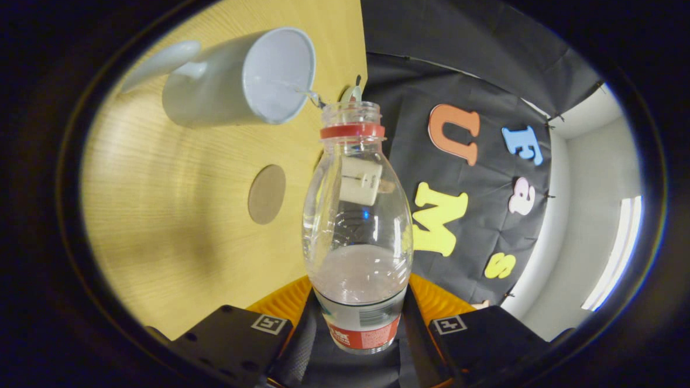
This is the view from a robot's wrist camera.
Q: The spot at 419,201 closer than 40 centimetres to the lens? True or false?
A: False.
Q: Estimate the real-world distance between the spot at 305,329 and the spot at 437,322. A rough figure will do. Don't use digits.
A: Seven centimetres.
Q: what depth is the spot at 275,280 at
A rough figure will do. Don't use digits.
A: Thirty-six centimetres.
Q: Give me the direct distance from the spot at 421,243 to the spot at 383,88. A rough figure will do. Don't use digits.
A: Eighty-six centimetres.
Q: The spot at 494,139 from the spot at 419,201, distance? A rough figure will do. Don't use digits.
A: Sixty-one centimetres.
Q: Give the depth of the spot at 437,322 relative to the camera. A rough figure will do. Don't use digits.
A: Six centimetres.
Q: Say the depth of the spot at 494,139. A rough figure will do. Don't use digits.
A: Seventy-seven centimetres.
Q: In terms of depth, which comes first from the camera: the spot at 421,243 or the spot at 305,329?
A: The spot at 305,329.
